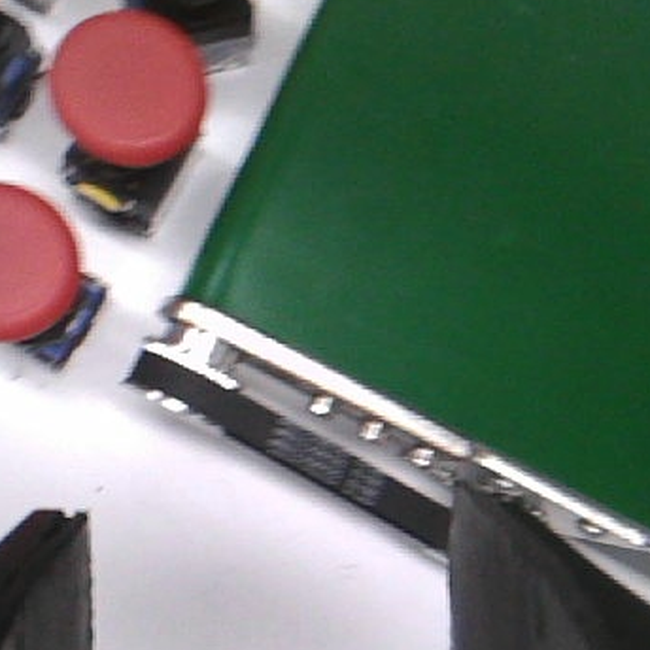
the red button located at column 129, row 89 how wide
0.036 m

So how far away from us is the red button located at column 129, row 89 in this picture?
0.220 m

